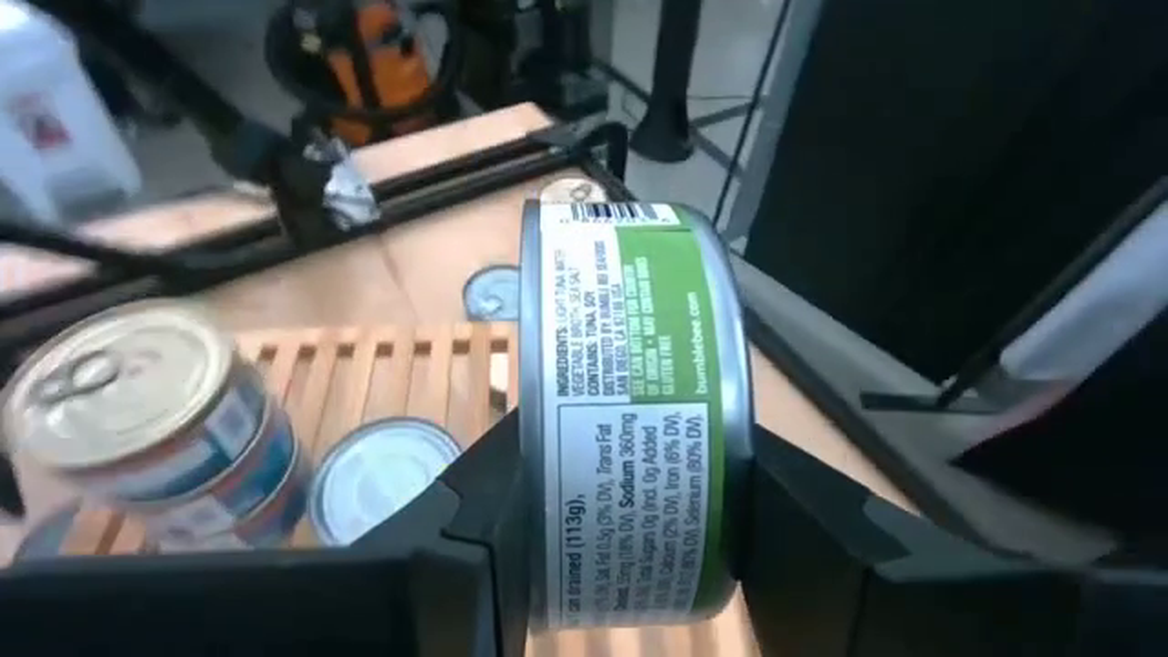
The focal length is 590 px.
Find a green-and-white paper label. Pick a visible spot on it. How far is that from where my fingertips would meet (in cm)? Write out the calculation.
Where the fingertips would meet: at (644, 429), depth ≈ 10.9 cm
Green-and-white paper label: at (634, 455), depth ≈ 8.3 cm
Forward = object depth - fingertip depth = 8.3 - 10.9 = -2.6 cm
Right of the fingertips ≈ -0.4 cm
Down from the fingertips ≈ -0.1 cm
Distance = √(forward² + right² + down²) = √((-2.6)² + (-0.4)² + (-0.1)²) = 2.6 cm
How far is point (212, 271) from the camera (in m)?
0.670
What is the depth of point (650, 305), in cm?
8.8
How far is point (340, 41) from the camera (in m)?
1.918
